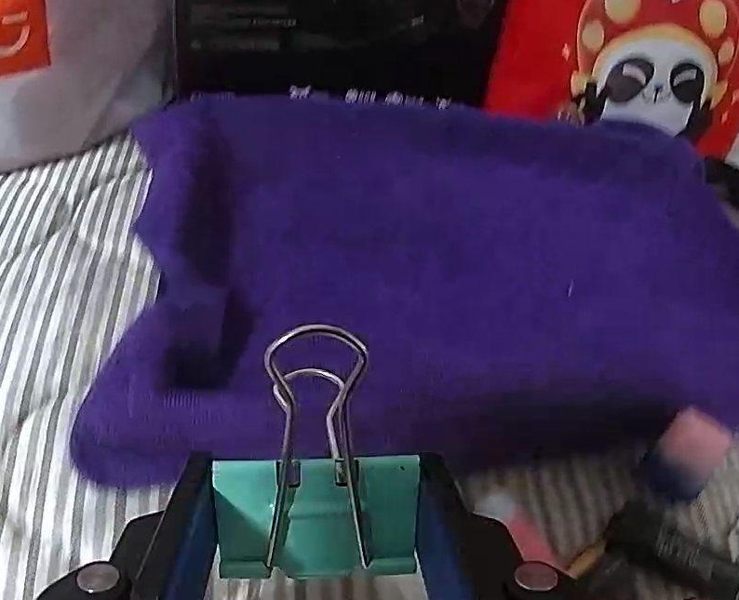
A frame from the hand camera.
distance from camera to point [312, 74] (metres) = 0.35
point [604, 21] rearward offset from point [38, 233] (metres) = 0.06
larger camera distance point [535, 341] or point [495, 136] = point [495, 136]
